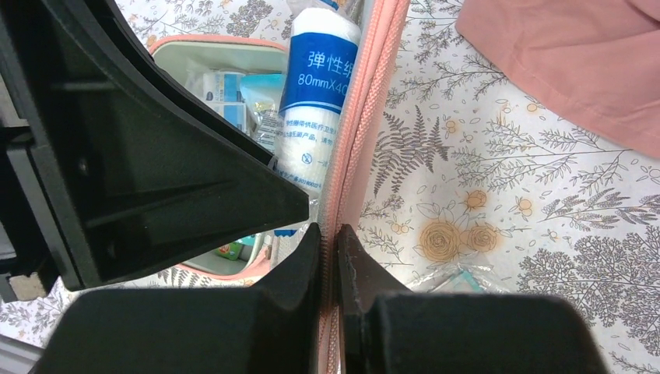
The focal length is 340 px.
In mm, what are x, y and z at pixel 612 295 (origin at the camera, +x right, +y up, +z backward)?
(248, -93, -296)

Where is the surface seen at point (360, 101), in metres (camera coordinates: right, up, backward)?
(0.011, 0.034, -0.129)

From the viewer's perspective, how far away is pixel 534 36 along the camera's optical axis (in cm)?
32.9

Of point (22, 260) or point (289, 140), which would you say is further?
point (289, 140)

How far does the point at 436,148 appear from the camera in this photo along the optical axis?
0.362 m

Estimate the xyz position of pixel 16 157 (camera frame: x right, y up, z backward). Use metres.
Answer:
(-0.080, 0.009, -0.085)

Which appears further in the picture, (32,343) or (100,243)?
(32,343)

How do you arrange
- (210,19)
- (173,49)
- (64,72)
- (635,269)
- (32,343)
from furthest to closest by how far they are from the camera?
1. (32,343)
2. (210,19)
3. (173,49)
4. (635,269)
5. (64,72)

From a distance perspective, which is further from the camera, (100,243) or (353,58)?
(353,58)

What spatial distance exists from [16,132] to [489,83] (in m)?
0.374

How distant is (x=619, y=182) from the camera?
0.992 feet

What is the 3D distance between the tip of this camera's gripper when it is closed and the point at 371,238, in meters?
0.233

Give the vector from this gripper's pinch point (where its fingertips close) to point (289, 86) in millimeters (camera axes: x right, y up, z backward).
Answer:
(-19, 66, -5)

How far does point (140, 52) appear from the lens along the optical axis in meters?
0.125

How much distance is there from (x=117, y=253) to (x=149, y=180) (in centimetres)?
2.7

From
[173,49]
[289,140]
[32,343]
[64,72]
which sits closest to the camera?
[64,72]

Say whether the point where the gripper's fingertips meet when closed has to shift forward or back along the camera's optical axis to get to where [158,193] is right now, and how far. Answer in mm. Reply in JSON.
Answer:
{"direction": "back", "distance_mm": 36}

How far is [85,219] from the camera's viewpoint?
0.098 metres

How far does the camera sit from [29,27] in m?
0.081

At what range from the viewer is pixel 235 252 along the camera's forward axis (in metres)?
0.400

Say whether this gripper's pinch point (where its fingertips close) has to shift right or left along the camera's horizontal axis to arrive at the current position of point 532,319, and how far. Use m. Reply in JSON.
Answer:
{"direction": "right", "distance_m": 0.020}

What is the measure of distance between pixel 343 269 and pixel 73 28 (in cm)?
9.3

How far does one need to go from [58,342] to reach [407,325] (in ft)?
0.107

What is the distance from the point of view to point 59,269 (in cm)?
9.9

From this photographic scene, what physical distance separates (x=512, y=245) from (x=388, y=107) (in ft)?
0.641

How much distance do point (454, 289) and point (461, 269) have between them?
21mm

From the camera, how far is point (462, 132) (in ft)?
1.163
